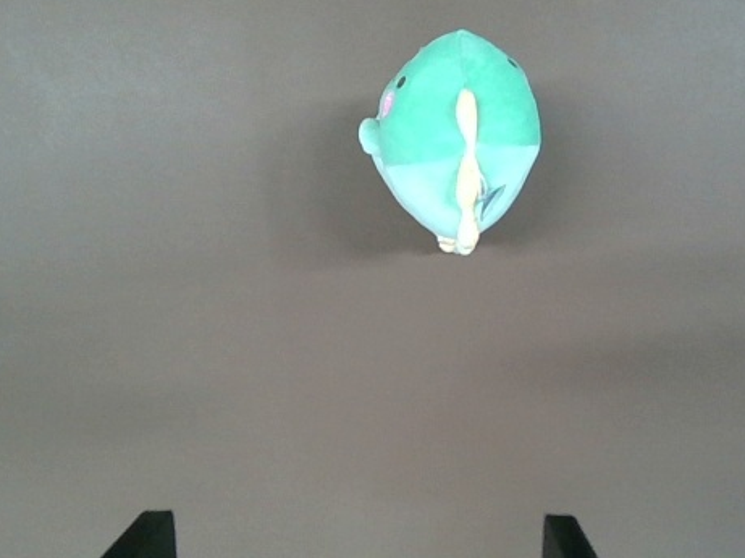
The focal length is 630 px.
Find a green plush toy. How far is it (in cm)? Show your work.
Position in the image: (454, 136)
Edges: (397, 199), (523, 73)
Size in pixels = sqrt((523 - 397)^2 + (199 - 73)^2) = 178 px
Actual size ≈ 11.0 cm
Depth = focal length * actual size / size in pixels = 630 * 11.0 / 178 = 38.9 cm
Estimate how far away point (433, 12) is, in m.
0.515
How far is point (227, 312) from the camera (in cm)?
57.9
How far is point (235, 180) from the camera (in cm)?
54.9
